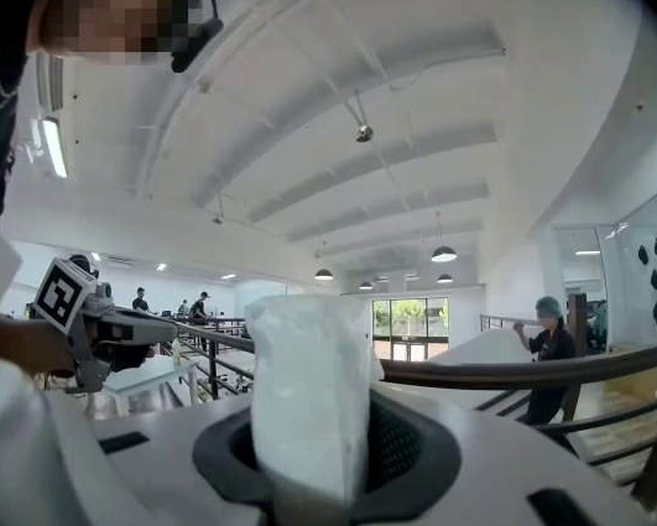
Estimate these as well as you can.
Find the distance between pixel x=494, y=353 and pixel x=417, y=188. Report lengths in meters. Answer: 3.31
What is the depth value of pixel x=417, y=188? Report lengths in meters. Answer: 3.55
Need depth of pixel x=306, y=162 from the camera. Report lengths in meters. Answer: 3.07
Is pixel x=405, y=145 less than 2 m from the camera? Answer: No
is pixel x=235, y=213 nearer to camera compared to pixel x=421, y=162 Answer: No
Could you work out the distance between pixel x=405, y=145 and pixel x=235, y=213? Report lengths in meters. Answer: 3.91
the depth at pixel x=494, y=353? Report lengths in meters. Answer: 1.23
